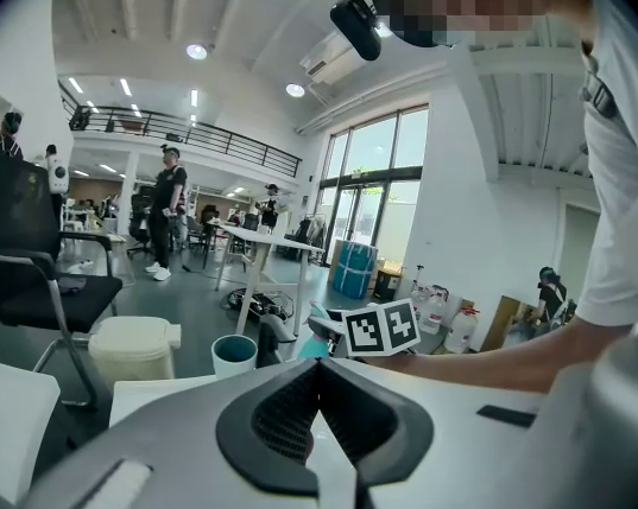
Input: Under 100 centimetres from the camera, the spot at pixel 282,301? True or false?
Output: false
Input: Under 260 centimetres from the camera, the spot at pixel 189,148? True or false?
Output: false
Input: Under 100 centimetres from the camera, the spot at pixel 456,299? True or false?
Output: false
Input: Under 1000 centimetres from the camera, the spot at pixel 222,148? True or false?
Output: true
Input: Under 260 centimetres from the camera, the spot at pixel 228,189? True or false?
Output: false
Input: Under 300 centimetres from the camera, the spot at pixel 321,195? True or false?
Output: false
